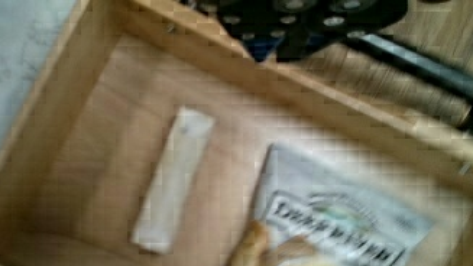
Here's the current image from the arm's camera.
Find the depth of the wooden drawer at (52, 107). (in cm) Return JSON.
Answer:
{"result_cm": 34.2}
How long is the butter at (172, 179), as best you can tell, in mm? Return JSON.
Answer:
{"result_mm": 118}
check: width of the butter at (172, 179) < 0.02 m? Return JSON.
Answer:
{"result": false}
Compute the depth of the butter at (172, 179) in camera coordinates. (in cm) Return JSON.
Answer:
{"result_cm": 35.5}
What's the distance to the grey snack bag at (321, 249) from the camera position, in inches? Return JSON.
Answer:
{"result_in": 13.2}
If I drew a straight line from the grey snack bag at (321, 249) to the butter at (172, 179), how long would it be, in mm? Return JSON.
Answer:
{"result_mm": 125}
